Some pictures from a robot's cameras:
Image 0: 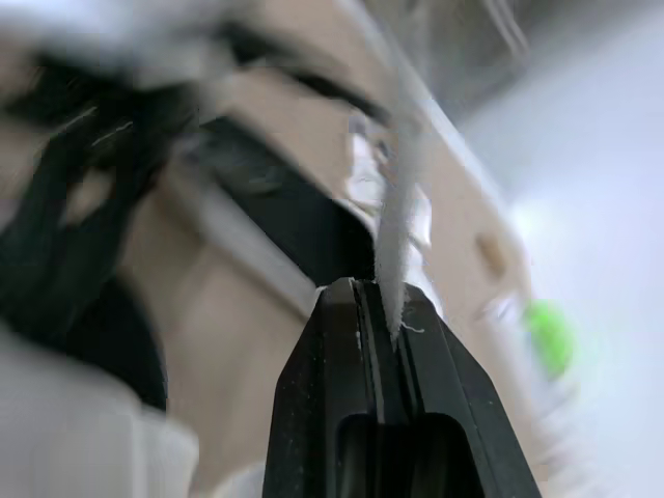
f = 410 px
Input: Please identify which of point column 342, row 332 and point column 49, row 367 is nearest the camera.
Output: point column 342, row 332
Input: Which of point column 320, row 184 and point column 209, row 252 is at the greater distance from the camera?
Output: point column 320, row 184
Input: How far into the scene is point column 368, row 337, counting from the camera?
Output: 6.6 centimeters
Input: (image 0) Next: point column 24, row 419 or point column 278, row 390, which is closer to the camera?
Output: point column 278, row 390
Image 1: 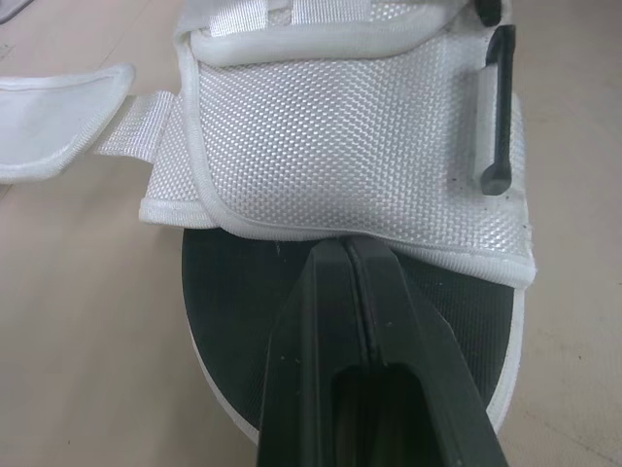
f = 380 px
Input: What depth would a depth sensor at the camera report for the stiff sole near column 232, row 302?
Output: 10.4 centimeters
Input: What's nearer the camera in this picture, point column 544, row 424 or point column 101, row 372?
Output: point column 544, row 424
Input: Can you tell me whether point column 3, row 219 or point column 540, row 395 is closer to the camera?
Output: point column 540, row 395
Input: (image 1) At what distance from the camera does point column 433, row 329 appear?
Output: 6.1 centimeters
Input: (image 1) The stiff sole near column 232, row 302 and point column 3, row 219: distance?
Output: 14.4 centimeters
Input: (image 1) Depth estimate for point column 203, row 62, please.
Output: 11.1 centimeters
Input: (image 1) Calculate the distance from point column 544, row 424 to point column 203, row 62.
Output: 13.3 centimeters
